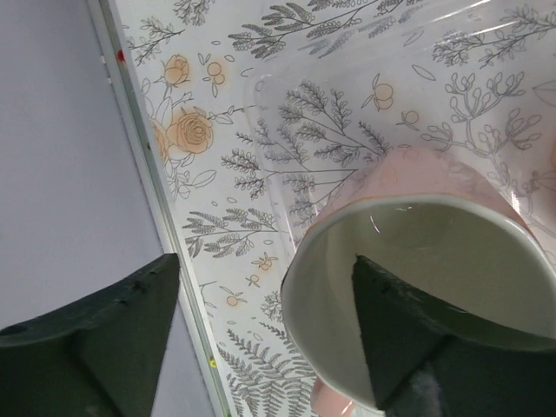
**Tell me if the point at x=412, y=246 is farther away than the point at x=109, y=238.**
No.

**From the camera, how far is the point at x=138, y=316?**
100 mm.

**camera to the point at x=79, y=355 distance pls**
69 mm.

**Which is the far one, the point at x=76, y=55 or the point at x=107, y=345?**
The point at x=76, y=55.

